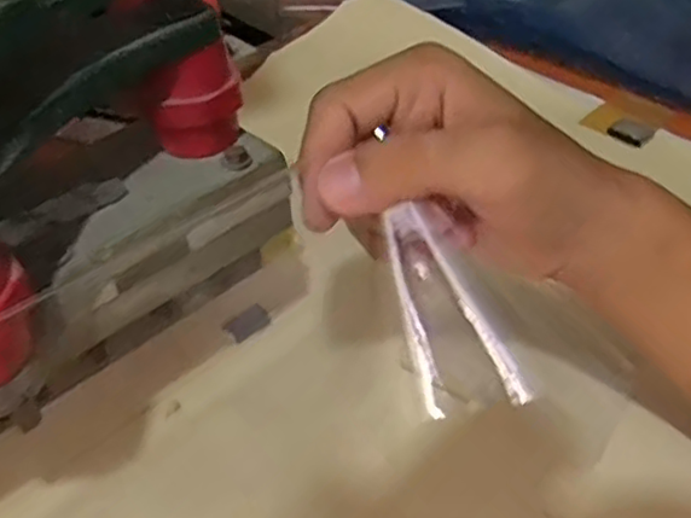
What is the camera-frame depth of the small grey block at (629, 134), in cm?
52.8
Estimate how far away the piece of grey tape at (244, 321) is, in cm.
39.8
